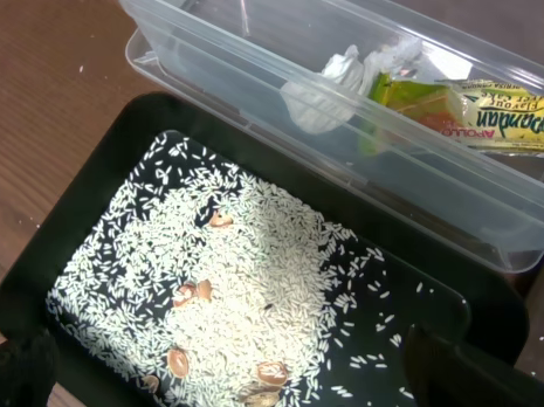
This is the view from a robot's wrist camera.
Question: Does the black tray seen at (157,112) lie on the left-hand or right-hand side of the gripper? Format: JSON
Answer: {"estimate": "left"}

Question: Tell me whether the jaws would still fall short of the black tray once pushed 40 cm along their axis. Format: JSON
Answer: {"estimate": false}

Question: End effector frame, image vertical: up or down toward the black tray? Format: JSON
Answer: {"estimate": "up"}

